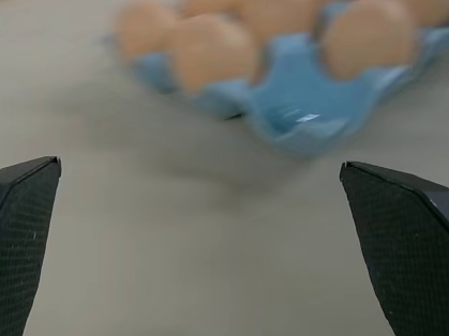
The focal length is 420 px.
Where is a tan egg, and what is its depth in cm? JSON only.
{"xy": [371, 33], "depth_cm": 19.7}
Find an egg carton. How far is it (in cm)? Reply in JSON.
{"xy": [304, 110], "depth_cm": 17.9}
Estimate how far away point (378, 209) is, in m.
0.086
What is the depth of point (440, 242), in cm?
6.7
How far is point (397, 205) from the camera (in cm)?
7.9
